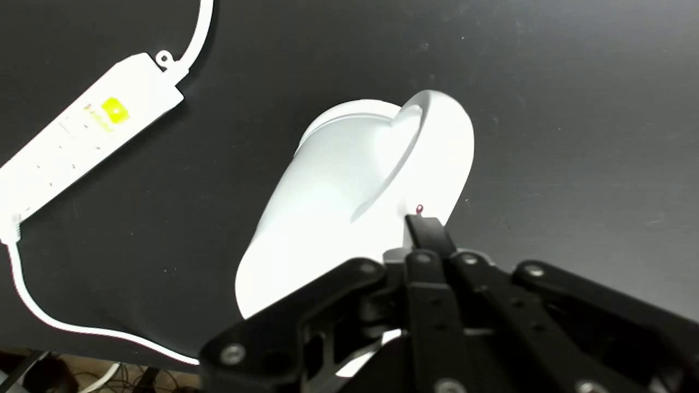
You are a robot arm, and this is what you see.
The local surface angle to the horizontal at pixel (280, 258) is 28°.
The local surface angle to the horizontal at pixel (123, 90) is 19°.
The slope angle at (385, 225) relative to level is 32°.
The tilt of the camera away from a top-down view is 33°.
